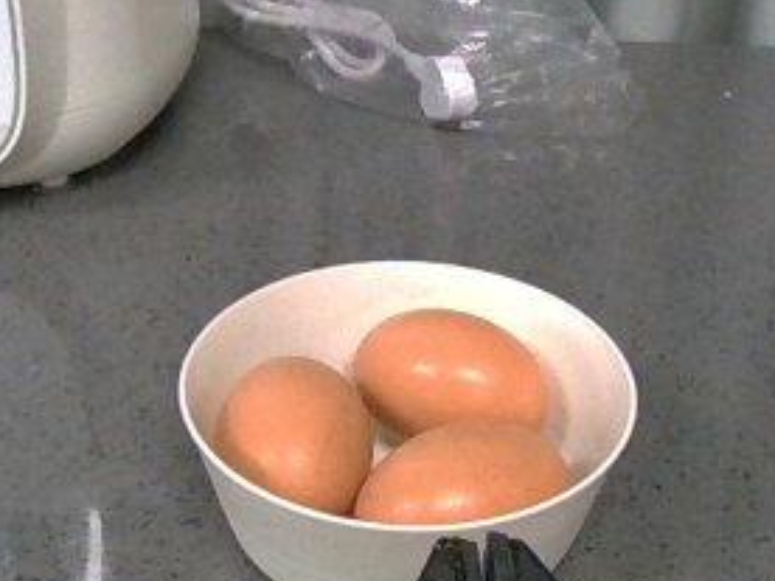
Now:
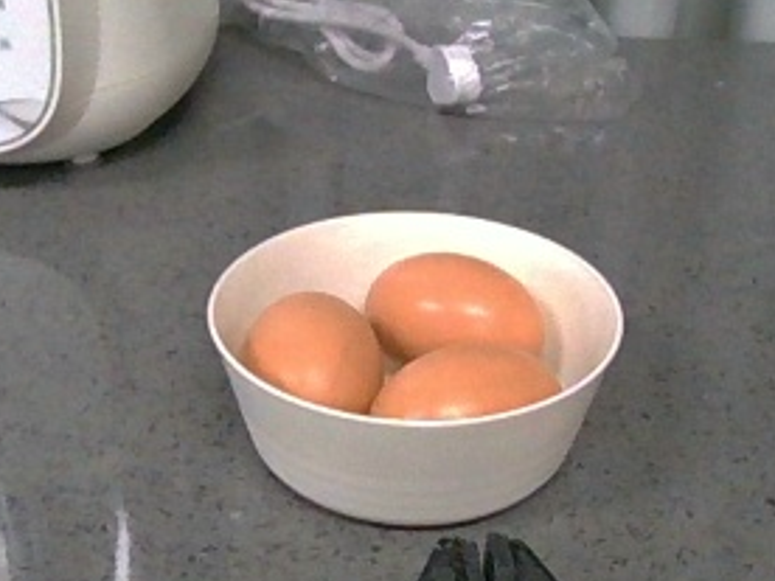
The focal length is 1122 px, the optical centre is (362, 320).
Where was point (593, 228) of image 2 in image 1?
[598, 262]
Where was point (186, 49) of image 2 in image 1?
[162, 64]
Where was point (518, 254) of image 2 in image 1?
[518, 309]
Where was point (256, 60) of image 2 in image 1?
[240, 65]
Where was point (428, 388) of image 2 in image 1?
[422, 477]
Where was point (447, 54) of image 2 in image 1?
[441, 66]
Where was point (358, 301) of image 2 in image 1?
[344, 365]
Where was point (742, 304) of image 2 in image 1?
[758, 352]
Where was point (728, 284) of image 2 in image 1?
[742, 328]
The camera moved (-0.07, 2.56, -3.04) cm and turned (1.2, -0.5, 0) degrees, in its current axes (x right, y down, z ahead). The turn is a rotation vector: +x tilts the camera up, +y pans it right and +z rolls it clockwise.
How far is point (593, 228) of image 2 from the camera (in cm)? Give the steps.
In image 1: (598, 262)
Lens distortion: small
Corrected for the turn = (598, 262) rotated by (-1.2, 0.5, 0) degrees = (608, 285)
Disparity in y = 285 − 228 = 57 px
Pixels from centre = 285 − 320 = -35 px
Depth = (focal length × move down − pixels from centre × move ahead) ÷ disparity = (1122 × 2.56 − (-35) × (-3.04)) ÷ 57 = (2872.32 − 106.4) ÷ 57 = 2765.92 ÷ 57 = 48.5 cm
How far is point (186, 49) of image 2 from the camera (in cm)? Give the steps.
In image 1: (162, 64)
Lens distortion: small
Corrected for the turn = (162, 64) rotated by (-1.2, 0.5, 0) degrees = (173, 89)
Disparity in y = 89 − 49 = 40 px
Pixels from centre = 89 − 320 = -231 px
Depth = (focal length × move down − pixels from centre × move ahead) ÷ disparity = (1122 × 2.56 − (-231) × (-3.04)) ÷ 40 = (2872.32 − 702.24) ÷ 40 = 2170.08 ÷ 40 = 54.3 cm
